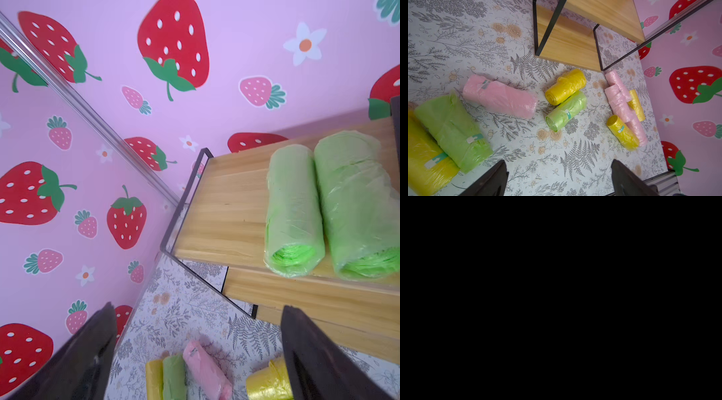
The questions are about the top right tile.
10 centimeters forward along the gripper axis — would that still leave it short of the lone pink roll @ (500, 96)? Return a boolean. True
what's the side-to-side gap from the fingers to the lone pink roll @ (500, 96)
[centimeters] 12.3 centimeters left.
